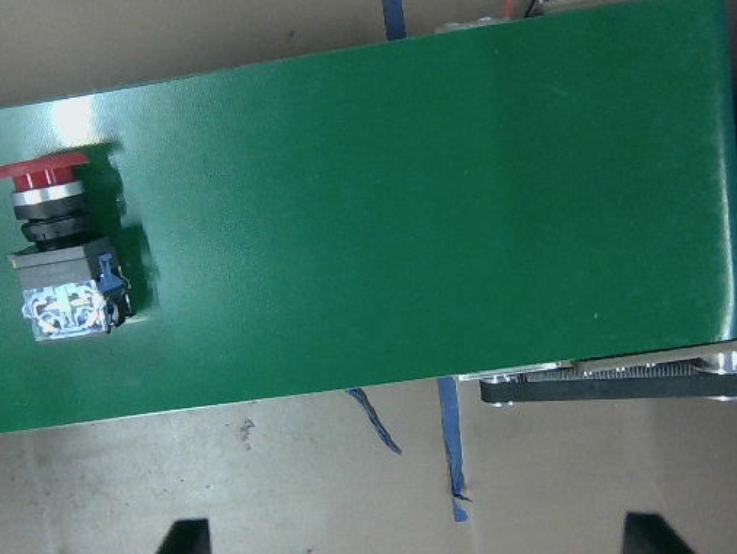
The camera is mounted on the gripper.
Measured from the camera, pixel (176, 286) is 0.315 m away.
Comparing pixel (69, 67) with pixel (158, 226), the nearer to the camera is pixel (158, 226).
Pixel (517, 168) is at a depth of 0.300 m.
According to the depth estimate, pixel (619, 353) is 0.307 m from the camera.
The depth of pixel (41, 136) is 0.308 m.
